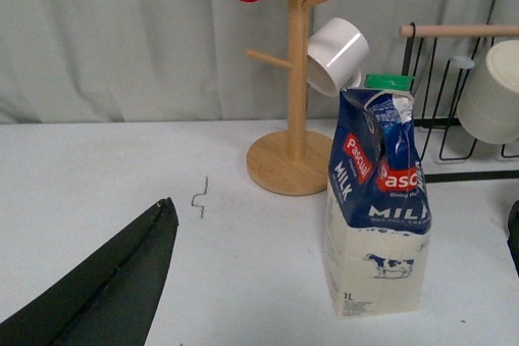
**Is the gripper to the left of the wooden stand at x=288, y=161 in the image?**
No.

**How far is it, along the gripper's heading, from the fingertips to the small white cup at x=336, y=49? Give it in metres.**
Around 0.353 metres.

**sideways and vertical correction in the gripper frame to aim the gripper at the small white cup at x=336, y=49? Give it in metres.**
0.035 metres right, then 0.092 metres down.

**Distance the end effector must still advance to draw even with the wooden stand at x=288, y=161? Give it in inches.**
Around 13.2 inches.

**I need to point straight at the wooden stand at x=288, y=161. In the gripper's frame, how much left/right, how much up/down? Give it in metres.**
0.020 metres left, then 0.232 metres down.

